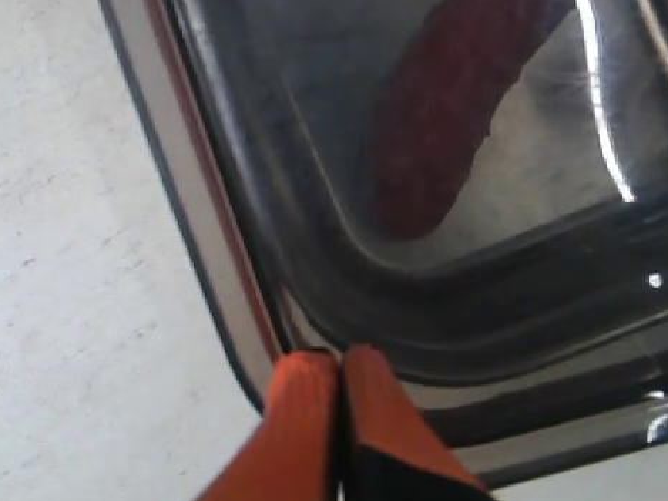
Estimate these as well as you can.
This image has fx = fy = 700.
Using depth, how far is the spot at pixel (x=483, y=171) from the spot at pixel (x=144, y=387) in cm? Tell me briefly. -> 11.0 cm
Give me the depth of the spot at pixel (x=483, y=171). (Unit: cm) Tell me briefly. -> Looks like 19.1 cm.
Check whether the distance from the camera to the spot at pixel (x=309, y=318) exceeds 9.9 cm. -> yep
Camera distance of the spot at pixel (x=480, y=190) in cm? Tell me briefly. -> Close to 19.1 cm.
Range to the spot at pixel (x=390, y=7) in cm? Tell me briefly. -> About 18.7 cm.
Say the depth of the spot at pixel (x=44, y=219). (Unit: cm) Tell me briefly. -> 19.1 cm from the camera.
Say the depth of the spot at pixel (x=428, y=54). (Unit: cm) Tell me briefly. -> The spot at pixel (x=428, y=54) sits about 18.5 cm away.
